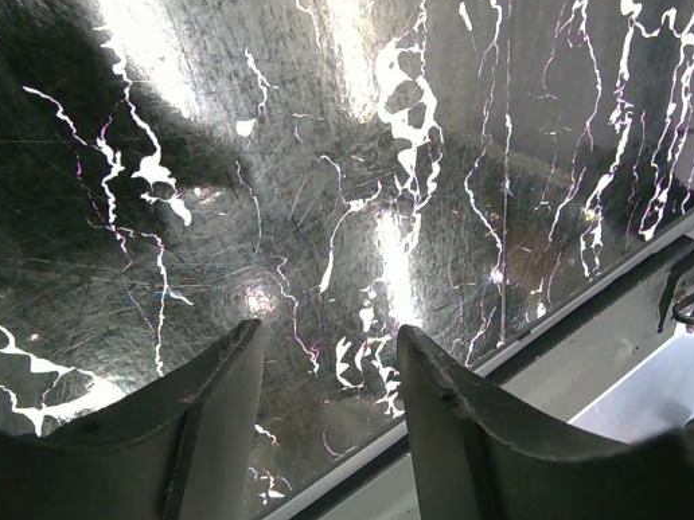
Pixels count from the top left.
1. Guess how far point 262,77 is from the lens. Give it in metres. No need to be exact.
Approximately 0.16 metres.
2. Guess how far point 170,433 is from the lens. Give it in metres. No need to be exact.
Approximately 0.07 metres.
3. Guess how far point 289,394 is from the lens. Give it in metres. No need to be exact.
Approximately 0.24 metres.
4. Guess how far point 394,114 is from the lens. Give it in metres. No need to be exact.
Approximately 0.19 metres.
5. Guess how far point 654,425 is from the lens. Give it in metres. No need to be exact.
Approximately 0.62 metres.
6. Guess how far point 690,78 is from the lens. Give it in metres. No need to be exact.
Approximately 0.29 metres.
